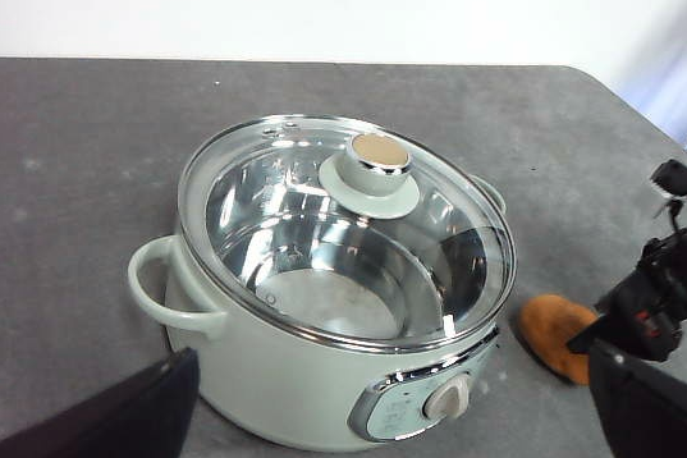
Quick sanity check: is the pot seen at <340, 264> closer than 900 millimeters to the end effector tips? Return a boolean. true
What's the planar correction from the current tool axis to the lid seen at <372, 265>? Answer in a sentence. You'd move 20 millimeters left and 130 millimeters down.
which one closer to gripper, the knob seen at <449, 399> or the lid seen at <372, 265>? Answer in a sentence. The knob, it's closer.
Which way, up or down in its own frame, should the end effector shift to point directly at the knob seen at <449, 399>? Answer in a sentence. It's down.
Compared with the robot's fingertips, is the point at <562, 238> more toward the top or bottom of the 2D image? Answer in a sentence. The point at <562, 238> is nearer the top of the 2D image than the robot's fingertips.
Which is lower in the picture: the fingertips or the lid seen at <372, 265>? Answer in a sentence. In the picture, the fingertips appear lower than the lid seen at <372, 265>.
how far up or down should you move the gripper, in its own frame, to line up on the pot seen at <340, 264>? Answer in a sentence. The gripper should go 132 millimeters down.
